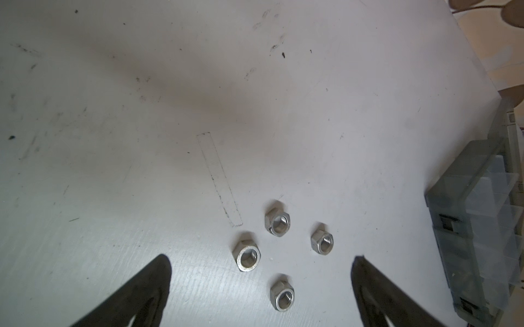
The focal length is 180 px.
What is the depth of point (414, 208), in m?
0.314
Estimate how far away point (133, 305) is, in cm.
6.9
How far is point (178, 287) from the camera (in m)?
0.161
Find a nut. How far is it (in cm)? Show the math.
Location: (282, 292)
Endpoints: (270, 297), (294, 294)
Apparent size = sqrt((294 - 270)**2 + (297 - 294)**2) = 24 px
Physical size ~ 2.7 cm
Depth = focal length * physical size / apparent size = 180 * 2.7 / 24 = 20.3 cm
